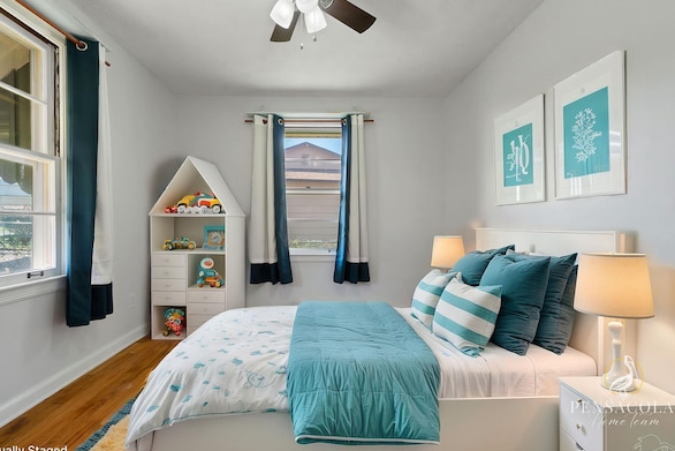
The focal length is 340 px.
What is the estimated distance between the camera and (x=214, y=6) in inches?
87.8

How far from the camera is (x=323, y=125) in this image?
12.7ft

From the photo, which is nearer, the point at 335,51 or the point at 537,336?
the point at 537,336

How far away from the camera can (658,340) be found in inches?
58.3

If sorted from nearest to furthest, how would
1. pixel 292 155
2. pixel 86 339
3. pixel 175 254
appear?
1. pixel 86 339
2. pixel 175 254
3. pixel 292 155

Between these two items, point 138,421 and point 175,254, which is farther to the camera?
point 175,254

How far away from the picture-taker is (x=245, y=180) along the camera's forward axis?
3.84m

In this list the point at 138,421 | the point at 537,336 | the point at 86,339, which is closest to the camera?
the point at 138,421

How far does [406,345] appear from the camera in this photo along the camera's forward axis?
1696 mm

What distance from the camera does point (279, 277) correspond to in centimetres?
374

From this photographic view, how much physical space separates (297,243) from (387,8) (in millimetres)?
2474

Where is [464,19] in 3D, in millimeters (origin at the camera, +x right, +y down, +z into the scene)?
(872, -1416, 2396)

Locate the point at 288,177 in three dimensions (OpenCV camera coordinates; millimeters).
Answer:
(-566, -553, 3940)

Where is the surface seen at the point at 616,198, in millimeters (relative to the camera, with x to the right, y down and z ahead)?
(1329, -126, 1671)

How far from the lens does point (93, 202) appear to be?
2324 millimetres

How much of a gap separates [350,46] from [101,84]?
1.86 metres

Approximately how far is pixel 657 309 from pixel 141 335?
368 centimetres

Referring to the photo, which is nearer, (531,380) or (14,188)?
(531,380)

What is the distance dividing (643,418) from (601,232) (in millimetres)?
788

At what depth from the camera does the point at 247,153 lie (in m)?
3.83

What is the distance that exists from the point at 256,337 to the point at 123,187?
6.43 ft

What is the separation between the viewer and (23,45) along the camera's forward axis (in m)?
2.08

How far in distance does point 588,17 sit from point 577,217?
105 centimetres
